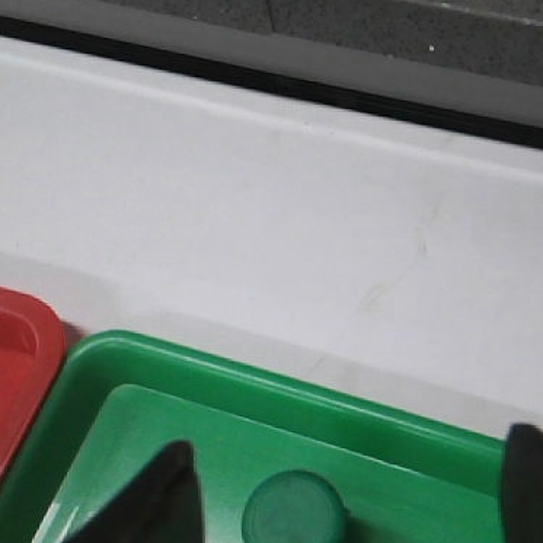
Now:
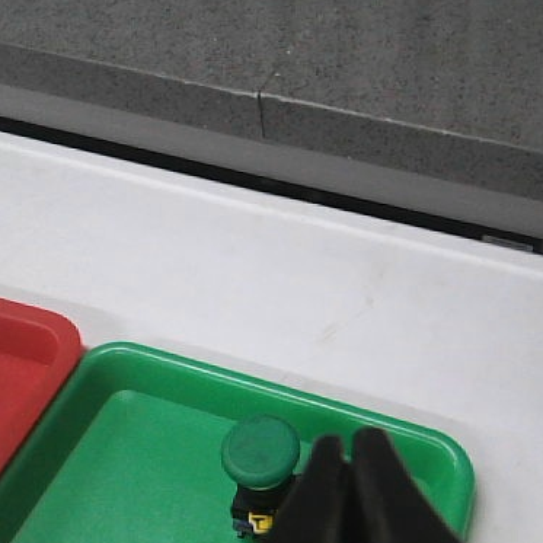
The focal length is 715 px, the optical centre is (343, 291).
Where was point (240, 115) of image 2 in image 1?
[240, 3]
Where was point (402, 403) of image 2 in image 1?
[469, 395]
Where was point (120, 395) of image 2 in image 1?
[119, 391]
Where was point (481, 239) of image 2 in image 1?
out of view
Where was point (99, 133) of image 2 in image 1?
[66, 22]
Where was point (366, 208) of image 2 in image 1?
[412, 112]
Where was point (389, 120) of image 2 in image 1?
[447, 5]
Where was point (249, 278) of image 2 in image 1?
[269, 223]
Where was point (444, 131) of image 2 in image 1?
[526, 19]
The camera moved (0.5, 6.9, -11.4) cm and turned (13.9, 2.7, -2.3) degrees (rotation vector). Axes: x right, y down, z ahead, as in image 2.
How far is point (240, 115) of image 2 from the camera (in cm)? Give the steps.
Match in image 1: (240, 3)
Lens distortion: small
Corrected for the turn = (240, 3) rotated by (-13.9, -2.7, 2.3) degrees = (221, 184)
Disparity in y = 184 - 115 = 69 px
Pixels from centre = 184 - 291 = -107 px
Depth = (focal length * move down - pixels from centre * move ahead) / disparity = (715 * 6.9 - (-107) * (-11.4)) / 69 = (4933.5 - 1219.8) / 69 = 3713.7 / 69 = 53.8 cm
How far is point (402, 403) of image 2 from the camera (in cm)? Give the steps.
Match in image 1: (469, 395)
Lens distortion: small
Corrected for the turn = (469, 395) rotated by (-13.9, -2.7, 2.3) degrees = (434, 586)
Disparity in y = 586 - 403 = 183 px
Pixels from centre = 586 - 291 = 295 px
Depth = (focal length * move down - pixels from centre * move ahead) / disparity = (715 * 6.9 - 295 * (-11.4)) / 183 = (4933.5 - (-3363)) / 183 = 8296.5 / 183 = 45.3 cm
